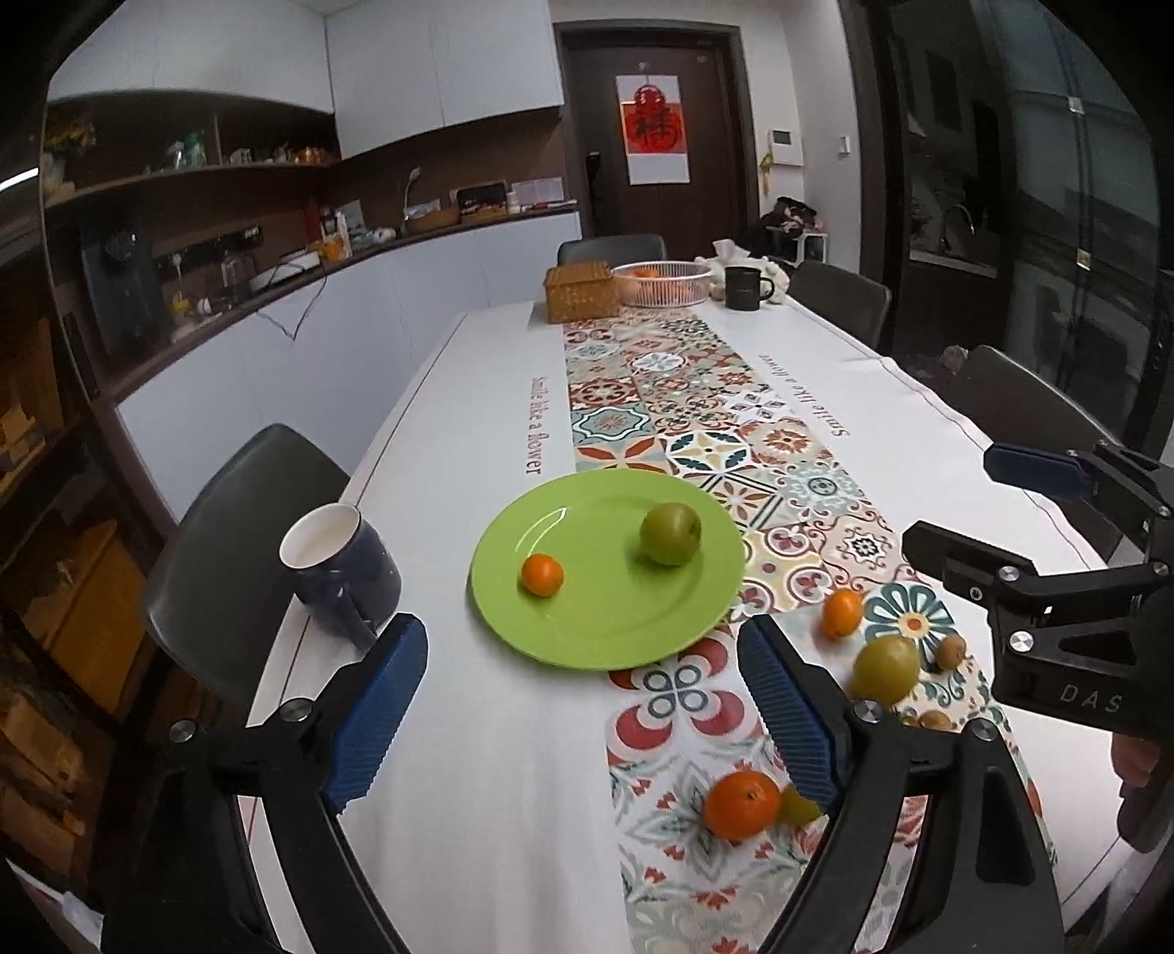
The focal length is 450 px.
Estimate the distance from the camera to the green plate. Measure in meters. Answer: 0.327
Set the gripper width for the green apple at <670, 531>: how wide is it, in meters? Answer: 0.046
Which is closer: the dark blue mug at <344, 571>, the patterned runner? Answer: dark blue mug
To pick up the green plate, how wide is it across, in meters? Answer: 0.214
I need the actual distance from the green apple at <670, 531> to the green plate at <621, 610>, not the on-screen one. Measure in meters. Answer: 0.069
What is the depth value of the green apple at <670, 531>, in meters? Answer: 0.331
